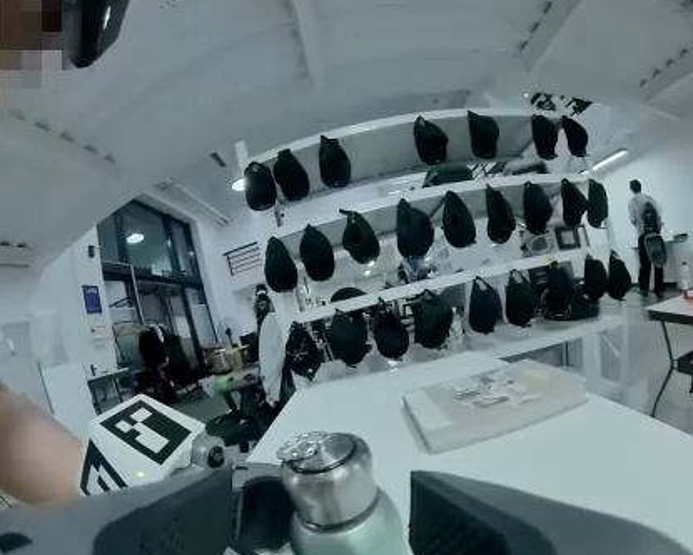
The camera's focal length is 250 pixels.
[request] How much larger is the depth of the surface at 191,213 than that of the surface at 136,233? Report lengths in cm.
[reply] 171.7
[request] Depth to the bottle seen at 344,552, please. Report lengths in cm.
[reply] 8.2
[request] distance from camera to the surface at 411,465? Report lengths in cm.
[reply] 26.2
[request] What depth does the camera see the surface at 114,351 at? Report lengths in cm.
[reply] 272.9
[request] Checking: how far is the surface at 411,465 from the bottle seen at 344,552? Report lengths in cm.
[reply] 22.2
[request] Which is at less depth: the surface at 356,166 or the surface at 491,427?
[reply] surface at 491,427
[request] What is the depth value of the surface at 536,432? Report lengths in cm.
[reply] 25.7
